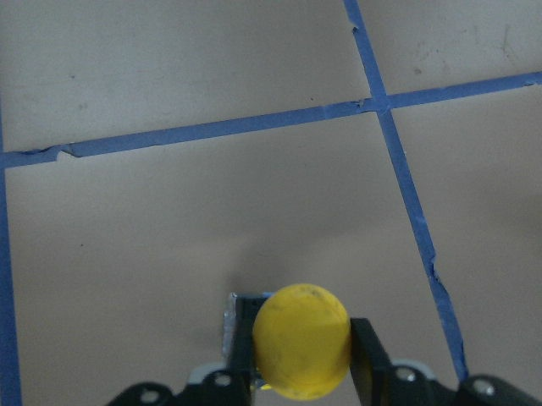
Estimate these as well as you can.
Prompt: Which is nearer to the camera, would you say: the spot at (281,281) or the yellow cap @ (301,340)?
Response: The yellow cap @ (301,340).

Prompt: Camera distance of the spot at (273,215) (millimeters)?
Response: 238 mm.

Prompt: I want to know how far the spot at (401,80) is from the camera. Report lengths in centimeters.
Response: 27 cm.

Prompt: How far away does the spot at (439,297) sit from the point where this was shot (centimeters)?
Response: 23 cm.

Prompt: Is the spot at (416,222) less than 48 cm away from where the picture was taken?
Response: Yes.

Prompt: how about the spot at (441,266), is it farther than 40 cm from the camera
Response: No.

